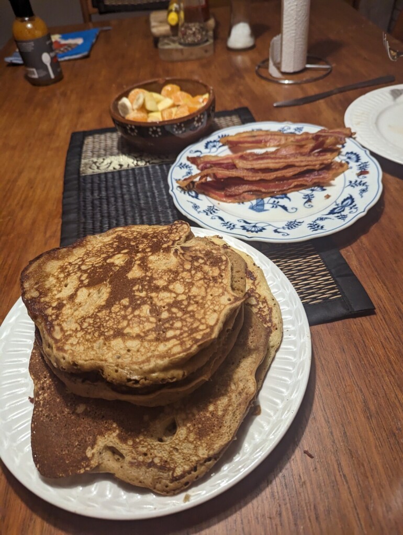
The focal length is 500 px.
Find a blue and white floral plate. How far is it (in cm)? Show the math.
Location: (284, 206)
Endpoints: (170, 192), (379, 195)
Apparent size = sqrt((379 - 170)^2 + (195 - 192)^2) = 209 px
Actual size ≈ 24.9 cm
Distance from the camera = focal length * actual size / apparent size = 500 * 24.9 / 209 = 59.6 cm
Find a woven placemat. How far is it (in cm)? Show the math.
Location: (150, 201)
Endpoints: (67, 161), (373, 306)
Apparent size = sqrt((373 - 67)^2 + (306 - 161)^2) = 339 px
Actual size ≈ 43.4 cm
Distance from the camera = focal length * actual size / apparent size = 500 * 43.4 / 339 = 64.0 cm
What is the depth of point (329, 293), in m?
0.514
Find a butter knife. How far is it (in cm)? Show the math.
Location: (335, 91)
Endpoints: (275, 106), (394, 76)
Apparent size = sqrt((394 - 275)^2 + (106 - 76)^2) = 123 px
Actual size ≈ 20.0 cm
Distance from the camera = focal length * actual size / apparent size = 500 * 20.0 / 123 = 81.3 cm
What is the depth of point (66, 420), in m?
0.422
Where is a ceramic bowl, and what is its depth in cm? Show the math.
Location: (170, 128)
Endpoints: (119, 132), (215, 106)
Apparent size = sqrt((215 - 119)^2 + (132 - 106)^2) = 99 px
Actual size ≈ 13.8 cm
Distance from the camera = focal length * actual size / apparent size = 500 * 13.8 / 99 = 69.7 cm
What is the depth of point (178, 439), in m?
0.407
